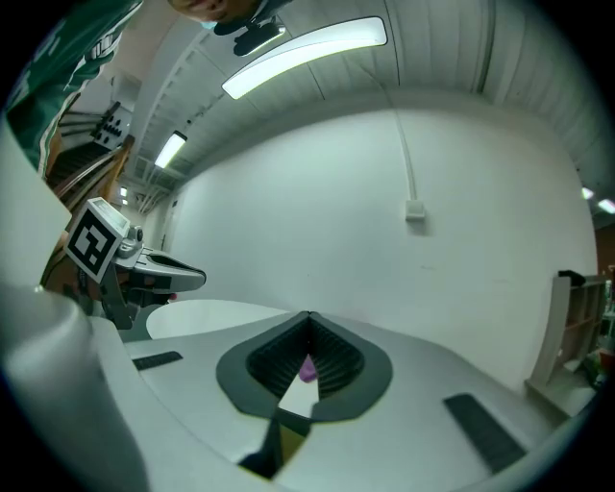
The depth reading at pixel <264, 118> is 132 centimeters.
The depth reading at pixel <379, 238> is 66 centimeters.
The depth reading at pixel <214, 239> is 122 centimeters.
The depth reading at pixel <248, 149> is 131 centimeters.
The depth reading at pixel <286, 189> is 96 centimeters.
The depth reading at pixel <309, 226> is 83 centimeters.
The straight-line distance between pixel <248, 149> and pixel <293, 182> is 87 centimeters.
